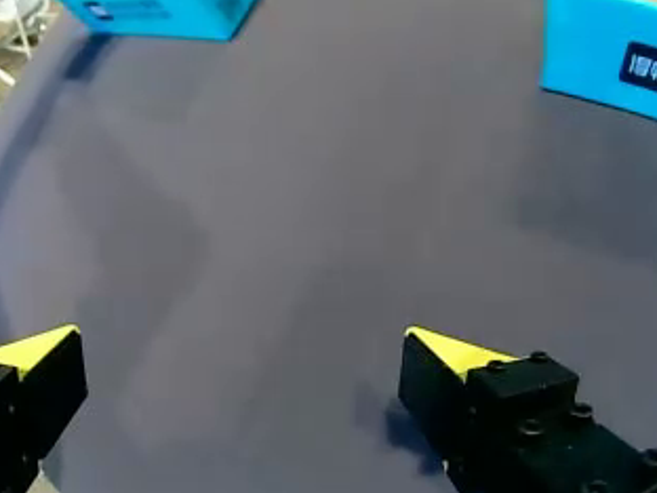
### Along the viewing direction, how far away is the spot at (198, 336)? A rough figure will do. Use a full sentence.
The spot at (198, 336) lies at roughly 44 centimeters from the camera.

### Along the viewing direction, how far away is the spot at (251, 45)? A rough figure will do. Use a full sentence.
The spot at (251, 45) lies at roughly 53 centimeters from the camera.

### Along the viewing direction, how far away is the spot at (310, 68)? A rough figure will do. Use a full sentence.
The spot at (310, 68) lies at roughly 49 centimeters from the camera.

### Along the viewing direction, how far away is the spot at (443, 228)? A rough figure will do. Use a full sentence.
The spot at (443, 228) lies at roughly 39 centimeters from the camera.

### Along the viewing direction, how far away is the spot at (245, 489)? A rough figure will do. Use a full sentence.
The spot at (245, 489) lies at roughly 37 centimeters from the camera.

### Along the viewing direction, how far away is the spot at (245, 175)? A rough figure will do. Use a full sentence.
The spot at (245, 175) lies at roughly 48 centimeters from the camera.

